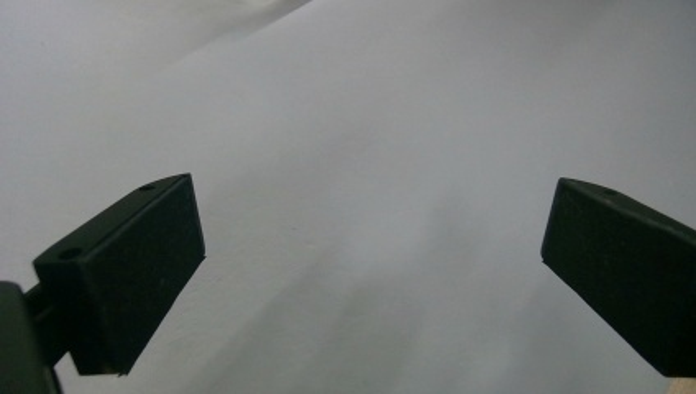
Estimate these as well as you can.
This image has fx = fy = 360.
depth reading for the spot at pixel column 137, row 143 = 0.175 m
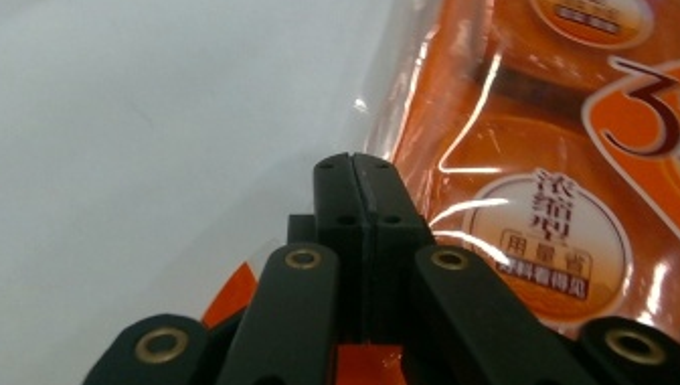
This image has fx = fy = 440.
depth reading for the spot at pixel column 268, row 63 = 0.135 m
